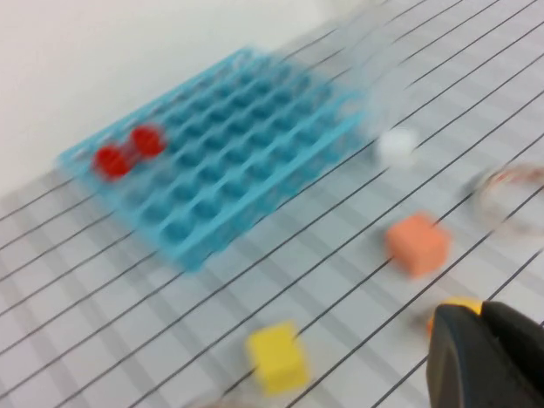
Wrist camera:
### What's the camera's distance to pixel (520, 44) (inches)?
27.1 inches.

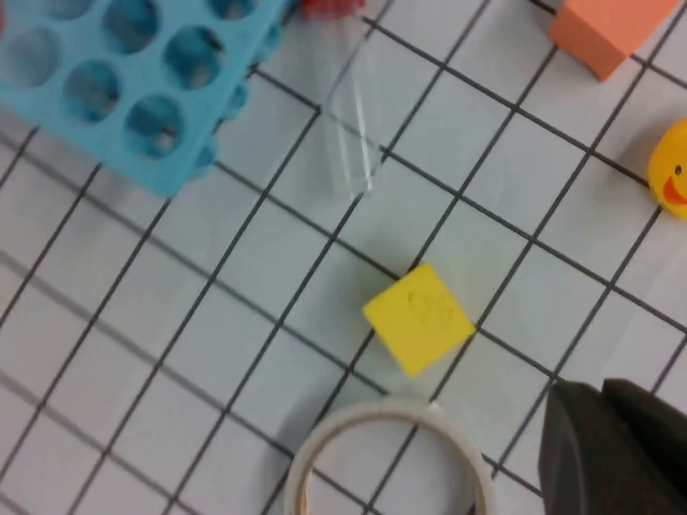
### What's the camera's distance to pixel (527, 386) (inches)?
12.1 inches.

